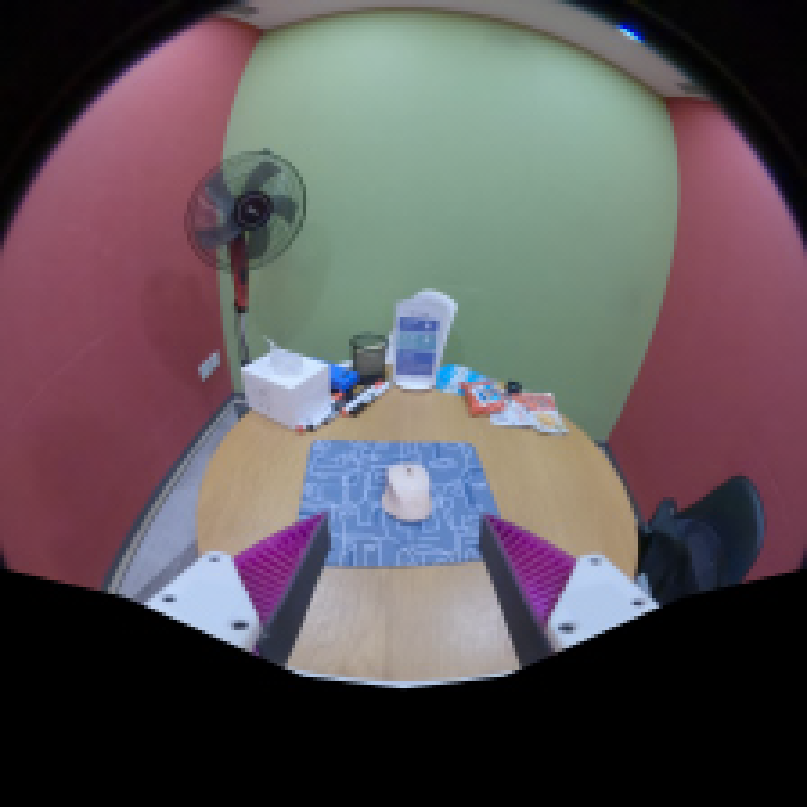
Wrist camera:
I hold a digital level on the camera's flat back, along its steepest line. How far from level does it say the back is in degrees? roughly 56°
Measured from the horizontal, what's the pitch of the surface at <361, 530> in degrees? roughly 1°
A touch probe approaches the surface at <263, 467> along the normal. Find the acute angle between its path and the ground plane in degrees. roughly 90°
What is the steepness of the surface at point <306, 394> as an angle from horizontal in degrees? roughly 88°
